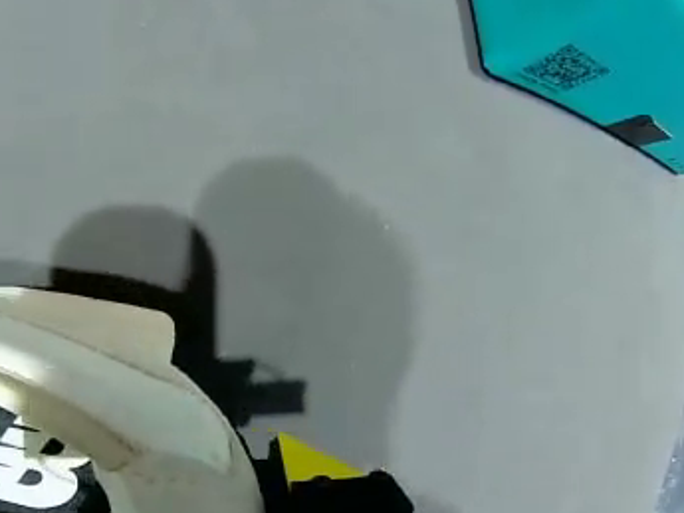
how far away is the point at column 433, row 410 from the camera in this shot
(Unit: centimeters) 21.2 cm
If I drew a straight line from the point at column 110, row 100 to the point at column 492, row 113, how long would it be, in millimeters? 210 mm
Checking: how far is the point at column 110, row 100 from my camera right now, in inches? 6.3 in
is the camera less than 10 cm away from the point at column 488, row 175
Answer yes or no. no
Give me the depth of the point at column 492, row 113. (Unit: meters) 0.236 m
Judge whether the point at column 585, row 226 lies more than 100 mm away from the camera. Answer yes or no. yes
